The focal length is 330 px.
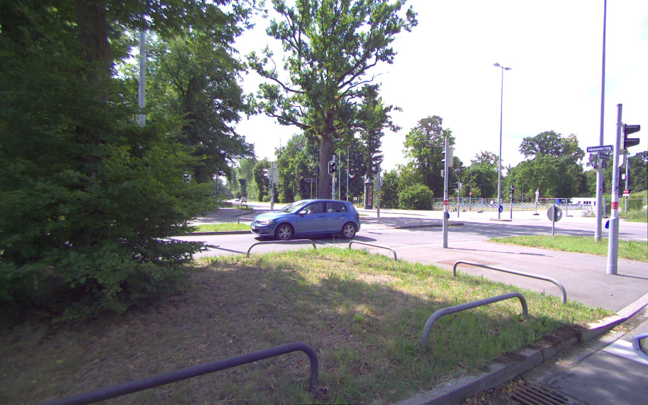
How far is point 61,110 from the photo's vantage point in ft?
12.2

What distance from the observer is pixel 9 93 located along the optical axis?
11.3ft

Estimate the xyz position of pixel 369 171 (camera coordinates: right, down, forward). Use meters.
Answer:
(9.13, -6.76, 70.01)

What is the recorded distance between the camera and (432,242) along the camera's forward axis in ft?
36.9

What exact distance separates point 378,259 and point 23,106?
630 cm

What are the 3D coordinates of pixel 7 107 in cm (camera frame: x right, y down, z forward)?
(-342, -100, 356)

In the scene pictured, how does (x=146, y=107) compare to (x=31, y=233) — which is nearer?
(x=31, y=233)

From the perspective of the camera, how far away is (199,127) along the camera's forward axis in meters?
29.8

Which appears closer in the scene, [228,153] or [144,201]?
[144,201]

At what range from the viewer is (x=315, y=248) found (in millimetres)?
8559

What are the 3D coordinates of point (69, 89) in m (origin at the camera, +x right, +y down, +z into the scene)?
(-2.72, -1.17, 3.51)

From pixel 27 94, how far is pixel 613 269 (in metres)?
10.3

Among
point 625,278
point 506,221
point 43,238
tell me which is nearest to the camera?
point 43,238

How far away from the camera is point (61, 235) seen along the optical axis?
11.3 ft

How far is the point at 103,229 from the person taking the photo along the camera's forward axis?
3.50 meters

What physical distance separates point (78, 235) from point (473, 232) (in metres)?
14.9

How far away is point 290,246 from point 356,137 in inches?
2632

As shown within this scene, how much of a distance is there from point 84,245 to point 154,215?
711mm

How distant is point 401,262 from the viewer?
7395 mm

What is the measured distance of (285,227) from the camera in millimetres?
11483

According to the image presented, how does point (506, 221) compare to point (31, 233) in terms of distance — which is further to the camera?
point (506, 221)

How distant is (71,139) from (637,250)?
43.8 ft

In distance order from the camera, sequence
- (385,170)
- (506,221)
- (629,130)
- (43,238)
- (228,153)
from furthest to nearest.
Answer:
(385,170) → (228,153) → (506,221) → (629,130) → (43,238)
